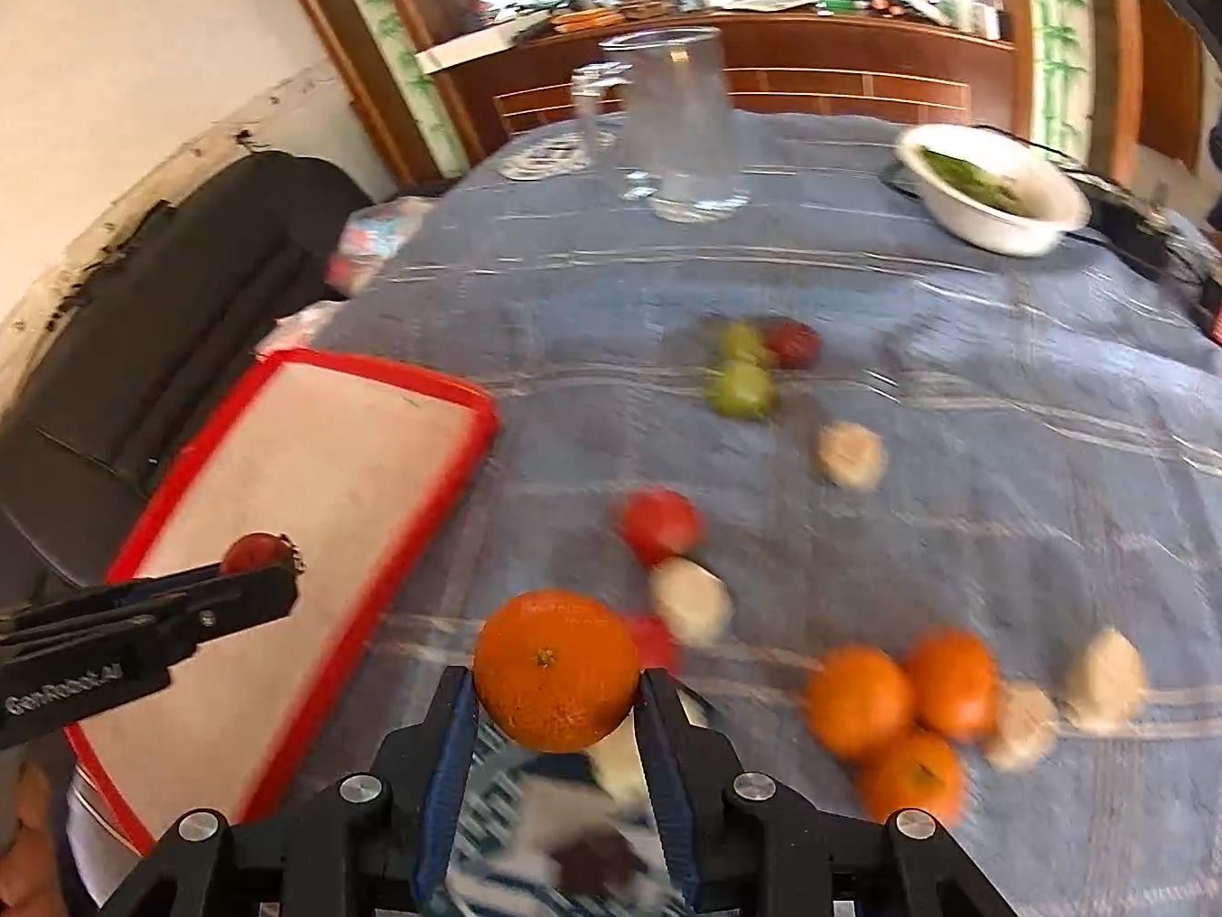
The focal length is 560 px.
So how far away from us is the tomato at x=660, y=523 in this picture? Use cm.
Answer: 21.0
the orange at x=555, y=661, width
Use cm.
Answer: 3.4
